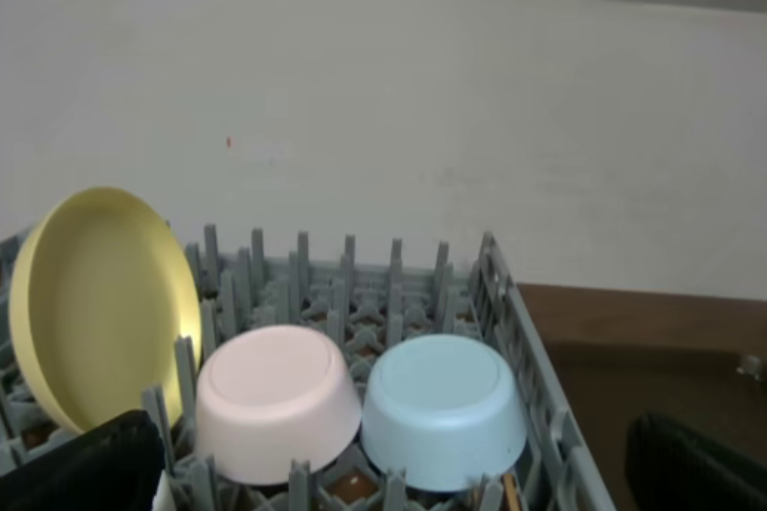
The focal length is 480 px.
- fingertip distance (the light blue bowl located at (444, 421)) (centimeters): 20
- the yellow plate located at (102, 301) depth along approach from the jaw tips (centimeters): 23
- measured fingertip distance to the white bowl located at (276, 394) (centimeters): 22
- lateral move to align with the yellow plate (centimeters; count right as positive): -21
